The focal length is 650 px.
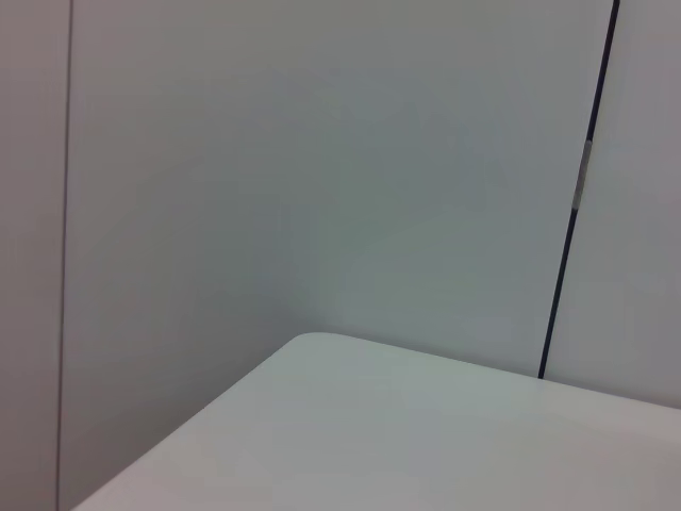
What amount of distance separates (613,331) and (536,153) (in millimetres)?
132

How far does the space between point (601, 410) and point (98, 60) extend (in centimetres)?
45.5

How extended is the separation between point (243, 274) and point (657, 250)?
0.300 metres

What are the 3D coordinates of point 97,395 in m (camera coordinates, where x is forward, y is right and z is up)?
(0.589, -0.213, -0.124)

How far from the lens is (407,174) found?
46.6 centimetres

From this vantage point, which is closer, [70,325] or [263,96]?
[263,96]

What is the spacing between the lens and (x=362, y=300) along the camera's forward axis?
1.625 feet

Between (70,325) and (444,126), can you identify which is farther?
(70,325)

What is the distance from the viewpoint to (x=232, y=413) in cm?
37.1

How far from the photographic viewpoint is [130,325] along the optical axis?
564 millimetres

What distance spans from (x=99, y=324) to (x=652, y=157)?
0.455 metres

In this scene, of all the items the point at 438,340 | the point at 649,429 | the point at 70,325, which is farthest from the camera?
the point at 70,325

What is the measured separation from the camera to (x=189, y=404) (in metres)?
0.561

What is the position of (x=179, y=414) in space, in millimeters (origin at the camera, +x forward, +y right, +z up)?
(566, -134, -136)

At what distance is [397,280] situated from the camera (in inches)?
19.04

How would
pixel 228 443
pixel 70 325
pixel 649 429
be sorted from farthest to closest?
pixel 70 325 → pixel 649 429 → pixel 228 443

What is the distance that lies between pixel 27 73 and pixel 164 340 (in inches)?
9.84

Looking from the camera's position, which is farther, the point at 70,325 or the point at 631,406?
the point at 70,325

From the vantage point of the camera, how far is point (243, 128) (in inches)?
19.60

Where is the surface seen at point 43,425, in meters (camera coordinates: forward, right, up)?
(0.614, -0.272, -0.157)

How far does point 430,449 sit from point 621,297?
0.605 ft

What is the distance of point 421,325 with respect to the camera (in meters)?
0.485

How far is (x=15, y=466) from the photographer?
0.634 metres
